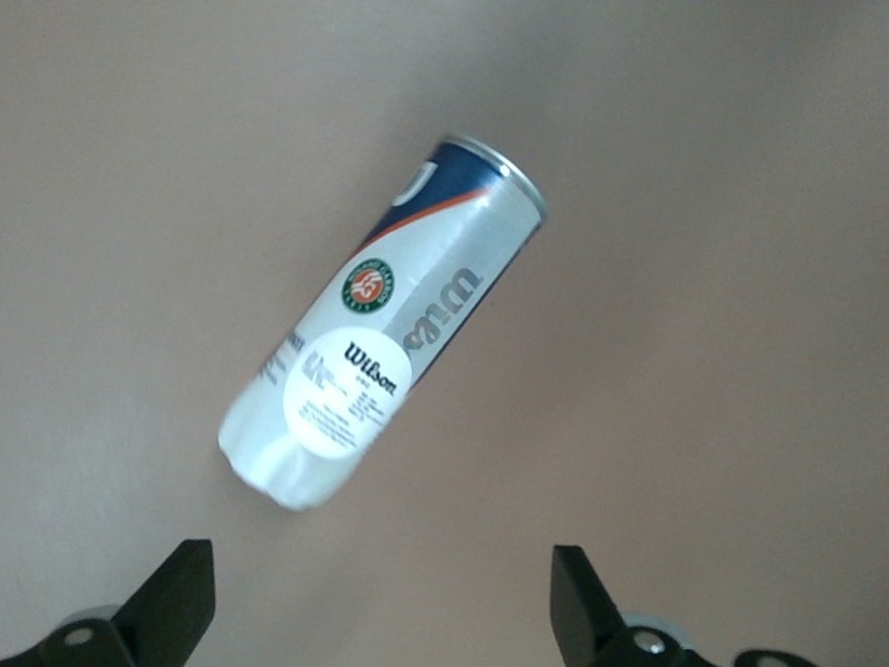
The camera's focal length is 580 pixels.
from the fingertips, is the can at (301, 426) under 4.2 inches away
No.
